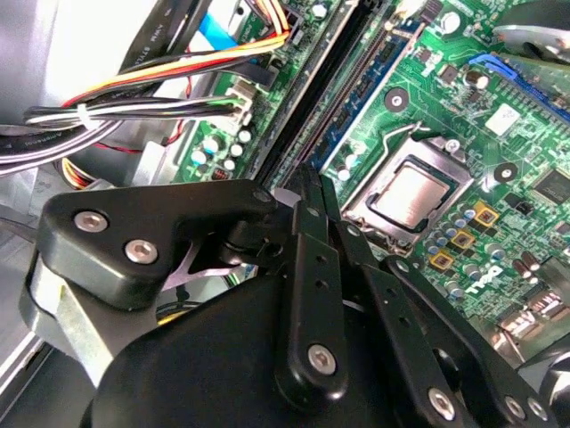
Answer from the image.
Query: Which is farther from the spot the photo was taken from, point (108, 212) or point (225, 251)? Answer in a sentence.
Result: From the camera's viewpoint, the farther of point (108, 212) and point (225, 251) is point (225, 251).
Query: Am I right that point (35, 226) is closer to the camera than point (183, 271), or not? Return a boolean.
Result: false
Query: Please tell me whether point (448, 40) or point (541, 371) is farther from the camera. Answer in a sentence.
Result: Seen from the camera, of point (448, 40) and point (541, 371) the further one is point (541, 371).
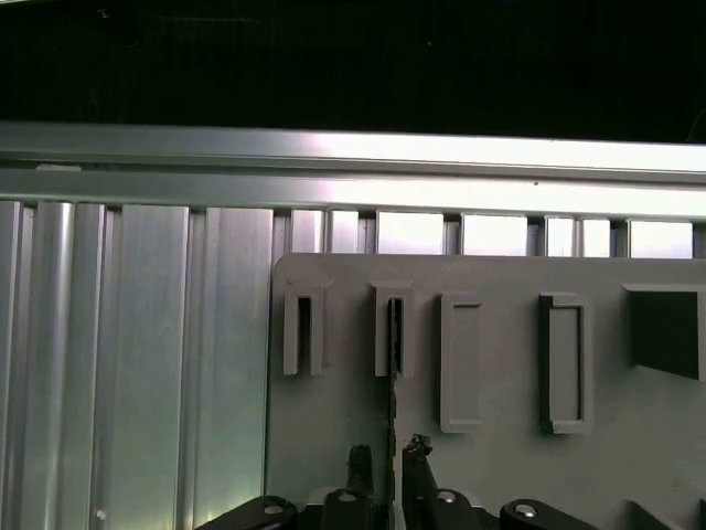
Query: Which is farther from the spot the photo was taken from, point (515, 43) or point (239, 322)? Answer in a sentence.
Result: From the camera's viewpoint, the farther of point (515, 43) and point (239, 322) is point (515, 43).
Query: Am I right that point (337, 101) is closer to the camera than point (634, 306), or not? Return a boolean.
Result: false
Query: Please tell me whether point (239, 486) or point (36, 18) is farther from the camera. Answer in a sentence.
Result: Seen from the camera, of point (239, 486) and point (36, 18) the further one is point (36, 18).
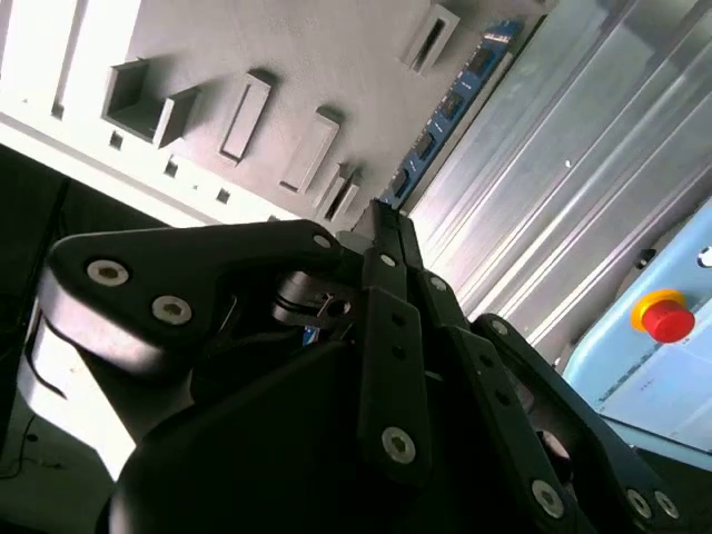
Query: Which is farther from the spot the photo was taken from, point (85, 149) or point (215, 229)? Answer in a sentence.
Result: From the camera's viewpoint, the farther of point (85, 149) and point (215, 229) is point (85, 149).
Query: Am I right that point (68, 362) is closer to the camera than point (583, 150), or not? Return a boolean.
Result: true
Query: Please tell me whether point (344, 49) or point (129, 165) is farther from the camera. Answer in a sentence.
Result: Seen from the camera, of point (344, 49) and point (129, 165) the further one is point (129, 165).
